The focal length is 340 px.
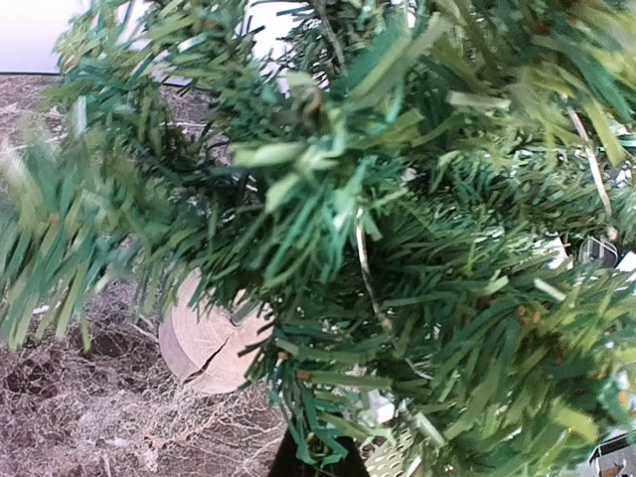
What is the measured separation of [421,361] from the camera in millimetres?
72

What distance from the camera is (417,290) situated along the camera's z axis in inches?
3.08

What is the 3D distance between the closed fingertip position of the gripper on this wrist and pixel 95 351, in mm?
199

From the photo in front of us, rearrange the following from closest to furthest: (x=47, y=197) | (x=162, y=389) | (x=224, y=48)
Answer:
1. (x=47, y=197)
2. (x=224, y=48)
3. (x=162, y=389)

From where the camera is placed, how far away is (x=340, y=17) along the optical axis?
0.262 feet

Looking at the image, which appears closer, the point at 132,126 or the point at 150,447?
the point at 132,126

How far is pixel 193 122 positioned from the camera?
39.0 cm

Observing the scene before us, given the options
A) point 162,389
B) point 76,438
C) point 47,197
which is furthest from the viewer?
point 162,389

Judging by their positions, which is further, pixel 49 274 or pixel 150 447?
pixel 150 447

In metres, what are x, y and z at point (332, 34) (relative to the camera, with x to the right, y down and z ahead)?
(0.006, -0.057, 0.083)

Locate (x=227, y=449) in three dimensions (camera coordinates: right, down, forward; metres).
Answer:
(-0.063, 0.161, 0.223)

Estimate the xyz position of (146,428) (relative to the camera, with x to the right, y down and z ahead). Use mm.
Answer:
(-116, 135, 199)

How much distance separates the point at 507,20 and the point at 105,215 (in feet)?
0.28

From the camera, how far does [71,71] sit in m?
0.07

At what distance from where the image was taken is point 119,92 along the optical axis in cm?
7.7

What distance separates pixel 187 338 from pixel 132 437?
0.289 ft

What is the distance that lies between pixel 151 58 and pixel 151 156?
0.03m

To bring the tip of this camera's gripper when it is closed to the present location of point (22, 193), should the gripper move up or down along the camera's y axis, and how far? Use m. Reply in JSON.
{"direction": "up", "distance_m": 0.063}

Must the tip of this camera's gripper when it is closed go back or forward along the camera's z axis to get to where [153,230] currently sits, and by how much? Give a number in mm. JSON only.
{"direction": "back", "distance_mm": 19}

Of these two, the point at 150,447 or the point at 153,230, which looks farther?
the point at 150,447

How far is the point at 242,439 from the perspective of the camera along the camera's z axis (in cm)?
23.5

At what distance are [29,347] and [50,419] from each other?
0.05 meters

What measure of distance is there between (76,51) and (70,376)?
21.7 cm

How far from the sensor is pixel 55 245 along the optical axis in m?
0.06

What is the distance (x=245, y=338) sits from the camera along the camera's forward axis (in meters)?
0.23

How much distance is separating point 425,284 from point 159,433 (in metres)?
0.23

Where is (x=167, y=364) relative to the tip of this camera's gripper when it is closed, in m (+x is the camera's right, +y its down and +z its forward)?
(-0.112, 0.042, 0.144)
